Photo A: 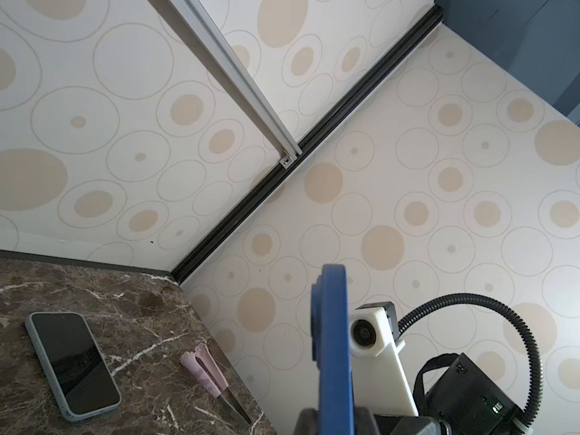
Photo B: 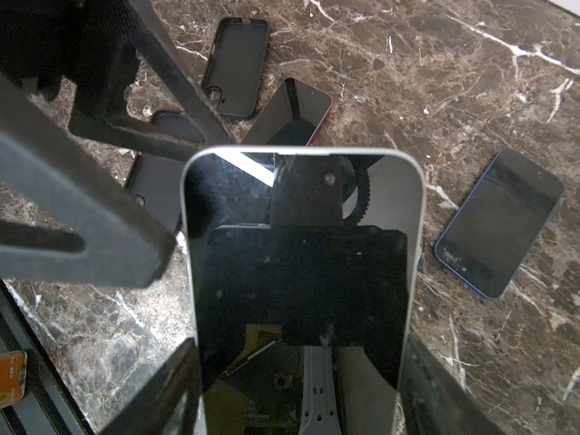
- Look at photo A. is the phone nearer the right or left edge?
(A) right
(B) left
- (B)
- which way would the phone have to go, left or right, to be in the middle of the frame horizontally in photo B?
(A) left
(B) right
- (A)
